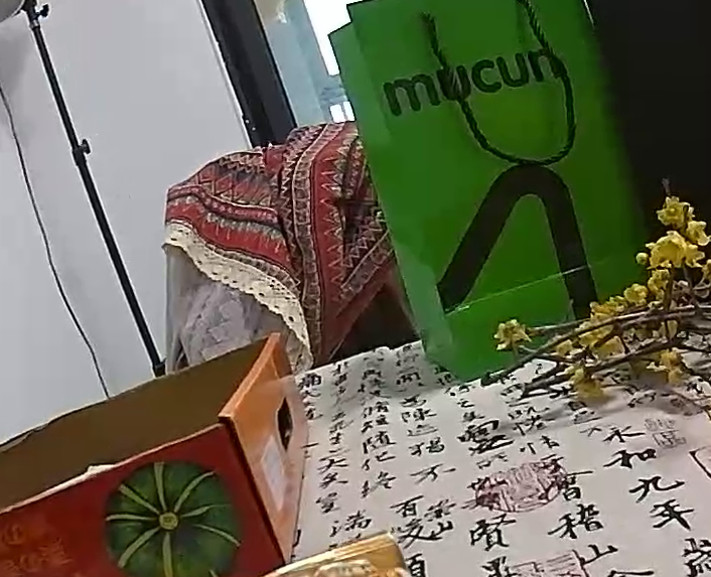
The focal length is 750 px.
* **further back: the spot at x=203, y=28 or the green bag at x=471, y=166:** spot at x=203, y=28
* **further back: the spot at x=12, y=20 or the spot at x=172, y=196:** spot at x=12, y=20
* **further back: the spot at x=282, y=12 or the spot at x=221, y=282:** spot at x=282, y=12
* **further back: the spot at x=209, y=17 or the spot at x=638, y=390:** spot at x=209, y=17
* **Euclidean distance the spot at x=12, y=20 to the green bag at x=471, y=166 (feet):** 5.3
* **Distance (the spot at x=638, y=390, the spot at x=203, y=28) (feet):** 5.9
